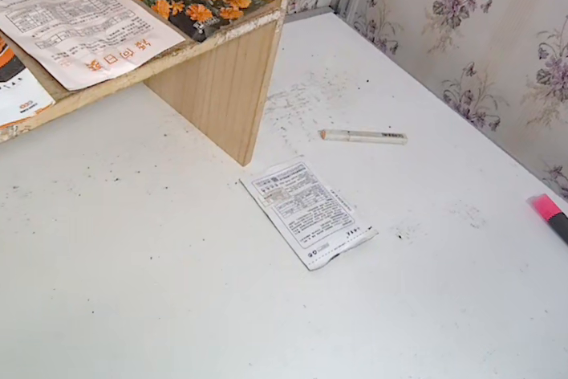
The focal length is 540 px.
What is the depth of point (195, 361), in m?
0.502
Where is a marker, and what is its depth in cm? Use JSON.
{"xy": [542, 201], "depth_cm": 75.6}
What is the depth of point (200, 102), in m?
0.698
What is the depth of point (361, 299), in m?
0.587
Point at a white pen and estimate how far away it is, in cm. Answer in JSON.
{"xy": [329, 134], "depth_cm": 76.9}
